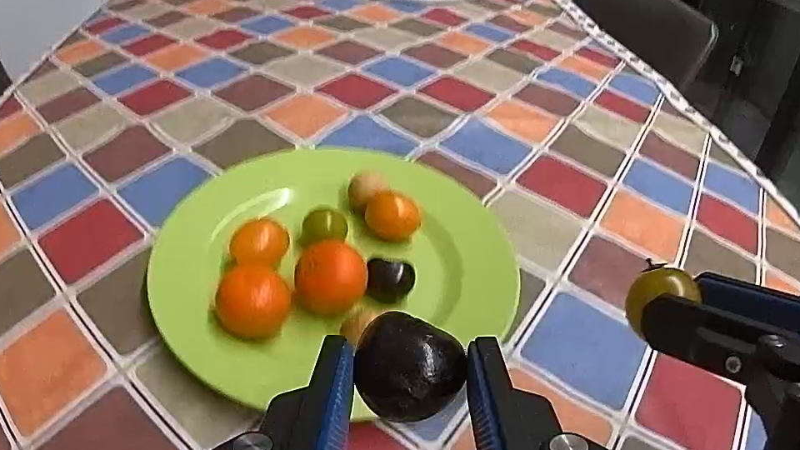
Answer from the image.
Which way along the image's horizontal axis does the green plate located at (463, 258) need to go to meet the big orange located at (329, 270)? Reply with left or right.
left
Is the width of the big orange located at (329, 270) under 0.6 inches? Write 1 for yes and 0 for no.
0
